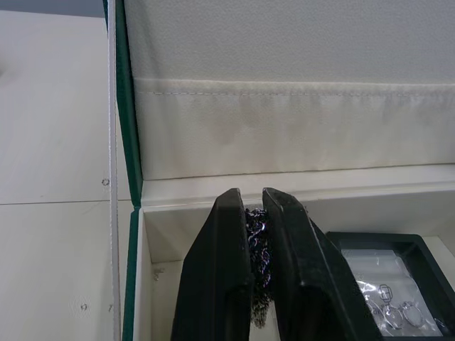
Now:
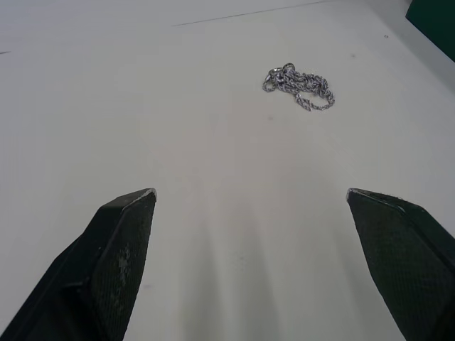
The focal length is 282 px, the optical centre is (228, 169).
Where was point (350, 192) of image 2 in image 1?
on the gripper
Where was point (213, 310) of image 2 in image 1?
out of view
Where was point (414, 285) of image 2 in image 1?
on the gripper
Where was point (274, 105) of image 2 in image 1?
out of view
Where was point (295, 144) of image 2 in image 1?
out of view
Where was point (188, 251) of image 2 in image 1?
out of view
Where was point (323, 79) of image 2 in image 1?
out of view
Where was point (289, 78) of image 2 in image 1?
out of view
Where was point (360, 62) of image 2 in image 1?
out of view
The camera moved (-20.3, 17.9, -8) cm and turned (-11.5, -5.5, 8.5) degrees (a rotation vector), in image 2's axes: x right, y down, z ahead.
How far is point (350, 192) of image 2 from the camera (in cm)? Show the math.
Same point in image 1: it moves with the camera, so can't triangulate
Depth ≈ 9.6 cm
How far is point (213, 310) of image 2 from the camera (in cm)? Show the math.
Same point in image 1: out of view, so can't triangulate
Depth ≈ 13.6 cm
